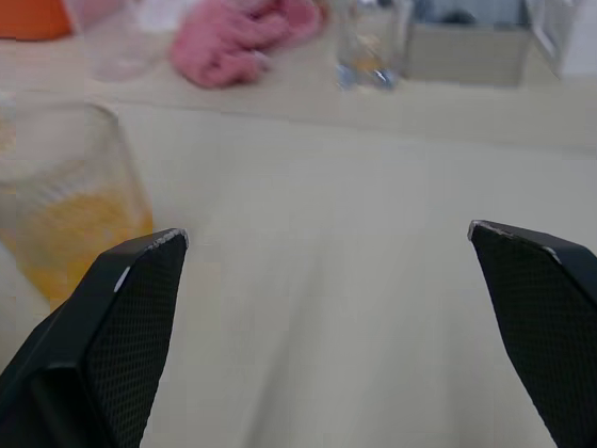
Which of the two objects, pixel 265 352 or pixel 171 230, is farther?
pixel 265 352

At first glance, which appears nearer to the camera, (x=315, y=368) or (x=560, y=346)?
(x=560, y=346)

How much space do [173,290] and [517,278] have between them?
0.071 m

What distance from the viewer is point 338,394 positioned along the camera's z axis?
180 millimetres

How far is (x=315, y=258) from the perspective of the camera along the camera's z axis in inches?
9.39

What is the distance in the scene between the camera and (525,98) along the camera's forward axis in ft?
1.253

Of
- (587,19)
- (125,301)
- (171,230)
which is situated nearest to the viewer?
(125,301)

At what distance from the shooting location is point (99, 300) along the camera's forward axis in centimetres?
6.3

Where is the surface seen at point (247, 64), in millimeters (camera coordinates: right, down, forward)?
(-50, -157, 404)

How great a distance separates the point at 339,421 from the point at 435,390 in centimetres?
4.0

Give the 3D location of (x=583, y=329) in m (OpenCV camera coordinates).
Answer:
(0.044, 0.016, 0.066)

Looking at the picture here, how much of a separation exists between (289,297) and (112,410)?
0.522 feet

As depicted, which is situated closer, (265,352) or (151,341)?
(151,341)

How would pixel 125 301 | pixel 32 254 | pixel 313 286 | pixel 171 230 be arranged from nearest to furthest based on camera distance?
1. pixel 125 301
2. pixel 171 230
3. pixel 32 254
4. pixel 313 286

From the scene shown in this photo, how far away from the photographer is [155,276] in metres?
0.080

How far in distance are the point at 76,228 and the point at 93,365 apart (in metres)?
0.137

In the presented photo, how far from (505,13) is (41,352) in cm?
47.3

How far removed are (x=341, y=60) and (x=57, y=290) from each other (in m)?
0.306

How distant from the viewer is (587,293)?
0.213ft

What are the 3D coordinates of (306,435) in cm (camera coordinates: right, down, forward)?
(0.3, 8.4, 16.8)

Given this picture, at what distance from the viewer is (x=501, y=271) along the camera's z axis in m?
0.091

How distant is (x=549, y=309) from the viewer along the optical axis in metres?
0.073

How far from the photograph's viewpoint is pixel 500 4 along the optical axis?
15.76 inches
